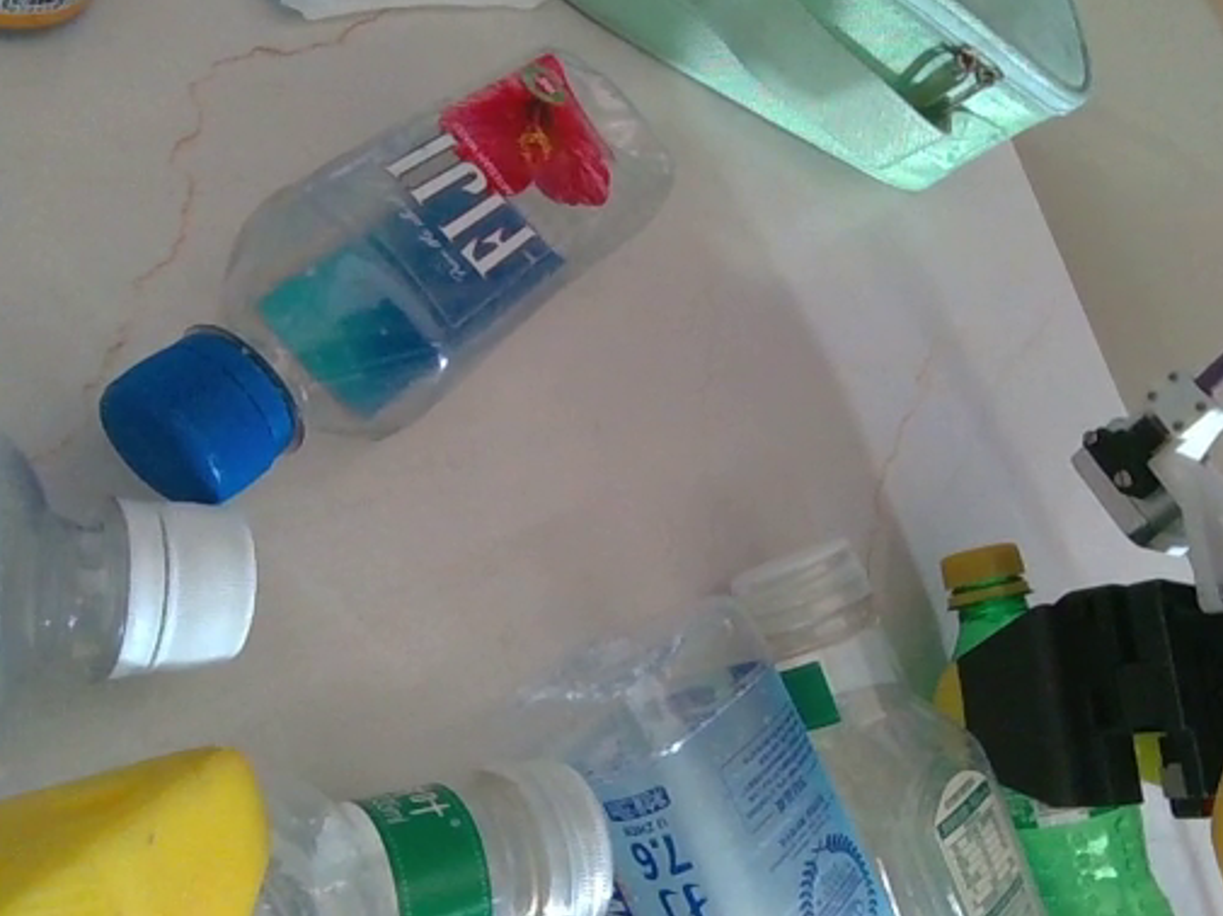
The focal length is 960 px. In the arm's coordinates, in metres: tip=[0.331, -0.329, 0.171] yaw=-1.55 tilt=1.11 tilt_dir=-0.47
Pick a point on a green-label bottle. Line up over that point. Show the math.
Green-label bottle: pixel (417, 890)
Spot straight below the gripper: (316, 846)
Error right in the picture ≈ 0.019 m
Error up in the picture ≈ -0.006 m
Picture right, in the arm's axes = (cos(yaw), sin(yaw)) = (cos(-1.55), sin(-1.55)) = (0.021, -1.000)
Picture up, in the arm's axes = (-sin(yaw), cos(yaw)) = (1.000, 0.021)
Move = error right × picture right + error up × picture up = 0.019 × (0.021, -1.000) + (-0.006) × (1.000, 0.021) = (-0.006, -0.019) m
New position = tip + move = (0.331, -0.329) + (-0.006, -0.019) = (0.325, -0.348) m
Length of the move = √((-0.006)² + (-0.019)²) = 0.01992 m
Lined up before the move (within 0.02 m)? 0.01992 < 0.02, so yes
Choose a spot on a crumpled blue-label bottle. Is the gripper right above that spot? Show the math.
Crumpled blue-label bottle: pixel (732, 829)
Spot straight below the gripper: (316, 846)
Error right in the picture ≈ 0.088 m
Error up in the picture ≈ 0.006 m
Picture right, in the arm's axes = (cos(yaw), sin(yaw)) = (cos(-1.55), sin(-1.55)) = (0.021, -1.000)
Picture up, in the arm's axes = (-sin(yaw), cos(yaw)) = (1.000, 0.021)
Move = error right × picture right + error up × picture up = 0.088 × (0.021, -1.000) + 0.006 × (1.000, 0.021) = (0.008, -0.088) m
New position = tip + move = (0.331, -0.329) + (0.008, -0.088) = (0.339, -0.417) m
Length of the move = √(0.008² + (-0.088)²) = 0.088 m
Lined up (within 0.02 m)? 0.088 ≥ 0.02, so no
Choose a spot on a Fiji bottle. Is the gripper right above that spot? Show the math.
Fiji bottle: pixel (441, 248)
Spot straight below the gripper: (316, 846)
Error right in the picture ≈ 0.001 m
Error up in the picture ≈ 0.121 m
Picture right, in the arm's axes = (cos(yaw), sin(yaw)) = (cos(-1.55), sin(-1.55)) = (0.021, -1.000)
Picture up, in the arm's axes = (-sin(yaw), cos(yaw)) = (1.000, 0.021)
Move = error right × picture right + error up × picture up = 0.001 × (0.021, -1.000) + 0.121 × (1.000, 0.021) = (0.121, 0.002) m
New position = tip + move = (0.331, -0.329) + (0.121, 0.002) = (0.452, -0.327) m
Length of the move = √(0.121² + 0.002²) = 0.121 m
Lined up (within 0.02 m)? 0.121 ≥ 0.02, so no
